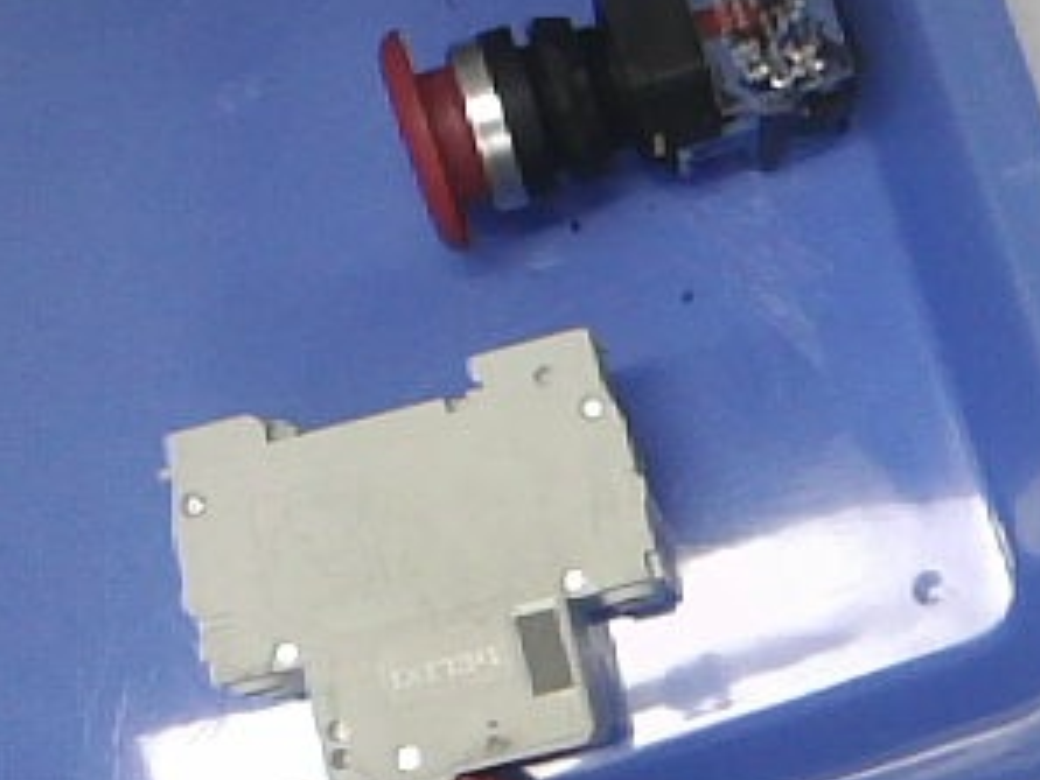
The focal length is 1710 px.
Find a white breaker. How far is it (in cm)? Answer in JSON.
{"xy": [418, 568], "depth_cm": 28.0}
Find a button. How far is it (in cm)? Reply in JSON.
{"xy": [621, 64], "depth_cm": 28.9}
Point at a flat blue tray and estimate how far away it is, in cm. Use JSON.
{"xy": [989, 306], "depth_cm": 29.6}
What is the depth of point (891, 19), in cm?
30.4
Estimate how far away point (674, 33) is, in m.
0.290
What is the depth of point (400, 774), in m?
0.278
